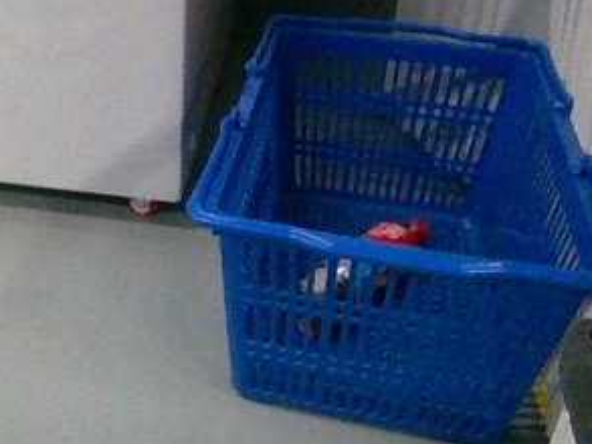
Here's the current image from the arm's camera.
What is the distance between point 326,176 and point 518,136, measured point to point, in cm? Answer: approximately 25.0 centimetres
Which is closer to where the photo was taken from, point 344,281 or point 518,136? Answer: point 344,281
Measure the straight-line distance from point 344,281 to point 239,356. In cm, please. Answer: approximately 13.5 centimetres
Distance of point 504,428 from camera < 160 centimetres? Yes or no? Answer: yes
Point 572,124 is how far from the camera, in cm? Answer: approximately 80.8 centimetres
what depth is point 326,176 at
In cm, please. Answer: approximately 109.5 centimetres
What's the length of the vector from point 504,428 to point 572,124, in cm? Answer: approximately 29.3 centimetres
